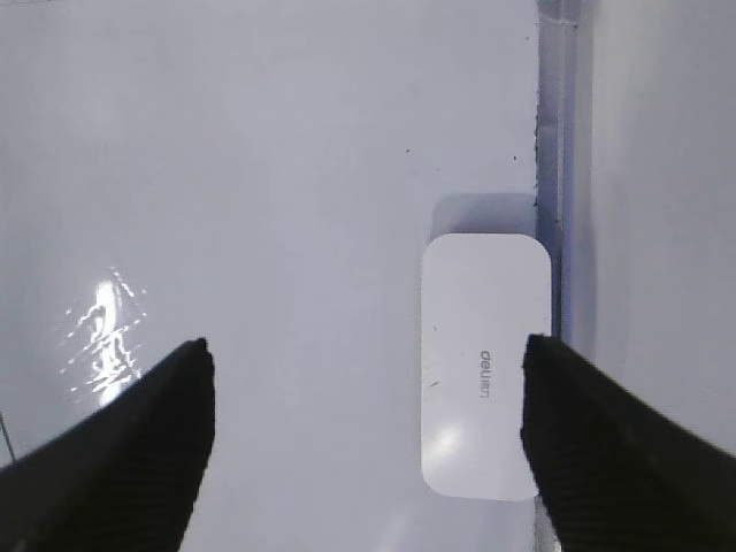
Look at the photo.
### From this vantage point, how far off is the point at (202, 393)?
approximately 0.112 metres

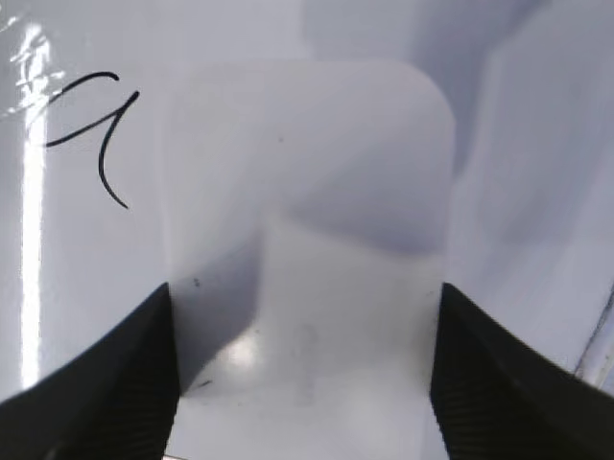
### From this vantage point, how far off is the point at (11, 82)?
approximately 0.216 metres

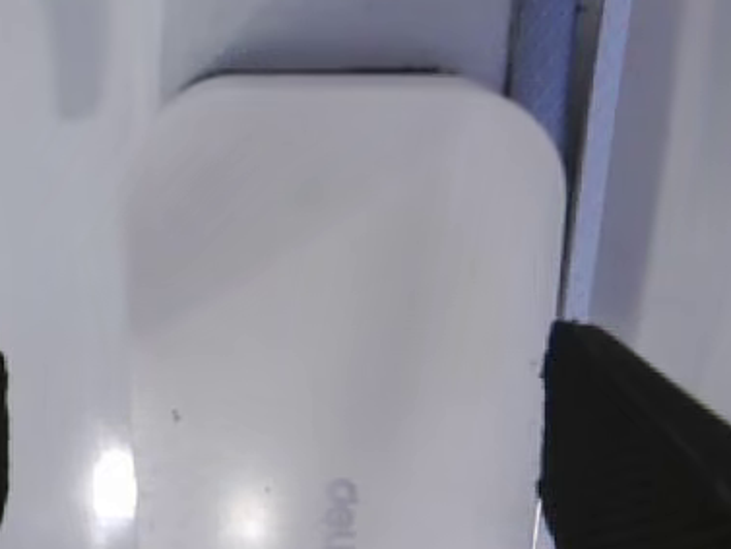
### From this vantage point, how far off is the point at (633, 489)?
approximately 0.098 metres

